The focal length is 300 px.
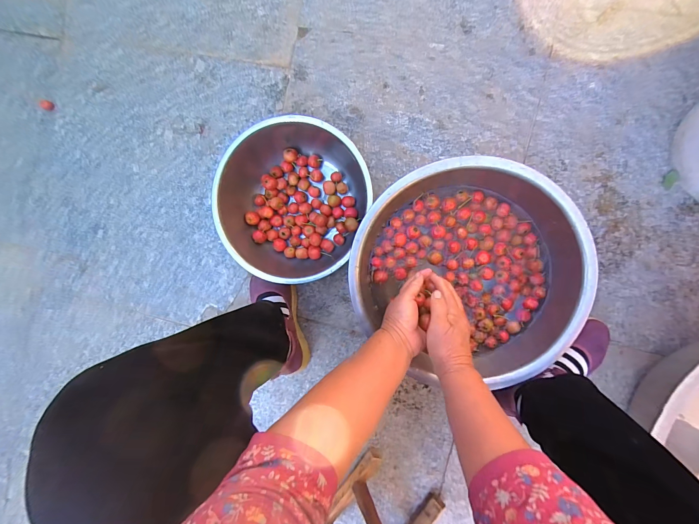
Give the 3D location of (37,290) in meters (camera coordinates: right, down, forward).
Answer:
(-0.876, 0.080, 0.852)

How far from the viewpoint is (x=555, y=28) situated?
58.1 centimetres

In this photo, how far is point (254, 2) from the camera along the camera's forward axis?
0.675 meters

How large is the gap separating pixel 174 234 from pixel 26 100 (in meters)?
0.610

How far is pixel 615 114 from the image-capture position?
56.9 centimetres

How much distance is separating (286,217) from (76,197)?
61.0 cm

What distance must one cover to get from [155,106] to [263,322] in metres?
0.621

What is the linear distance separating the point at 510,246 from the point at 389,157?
0.973ft

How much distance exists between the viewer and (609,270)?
0.584m

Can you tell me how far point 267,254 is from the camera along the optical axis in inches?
26.37

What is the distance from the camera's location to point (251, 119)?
68.5 centimetres

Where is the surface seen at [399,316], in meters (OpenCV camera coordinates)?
(0.074, 0.080, 0.449)

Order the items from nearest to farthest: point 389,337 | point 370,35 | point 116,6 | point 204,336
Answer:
point 204,336 → point 389,337 → point 370,35 → point 116,6

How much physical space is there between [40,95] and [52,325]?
0.619m

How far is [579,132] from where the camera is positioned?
57.9cm

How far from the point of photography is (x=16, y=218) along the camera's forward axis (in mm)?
855

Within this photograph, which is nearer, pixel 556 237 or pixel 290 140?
pixel 556 237

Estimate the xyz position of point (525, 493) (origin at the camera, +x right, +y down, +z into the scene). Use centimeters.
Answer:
(16.4, 21.5, 28.2)

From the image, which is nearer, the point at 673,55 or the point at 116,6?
the point at 673,55

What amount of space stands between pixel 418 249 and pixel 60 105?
39.23 inches

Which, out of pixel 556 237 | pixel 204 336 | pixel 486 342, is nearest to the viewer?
pixel 204 336

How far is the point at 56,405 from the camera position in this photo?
0.224 m
